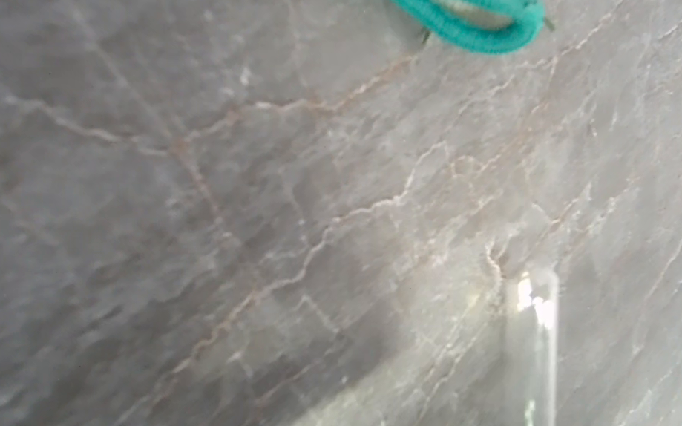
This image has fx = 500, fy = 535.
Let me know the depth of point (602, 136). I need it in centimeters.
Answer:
15.1cm
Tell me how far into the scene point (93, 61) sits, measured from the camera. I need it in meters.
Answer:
0.066m
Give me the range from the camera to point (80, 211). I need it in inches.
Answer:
2.7in
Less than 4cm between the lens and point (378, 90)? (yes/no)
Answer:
no
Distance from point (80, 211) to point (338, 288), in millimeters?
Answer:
49mm
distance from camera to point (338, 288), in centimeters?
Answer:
10.0cm
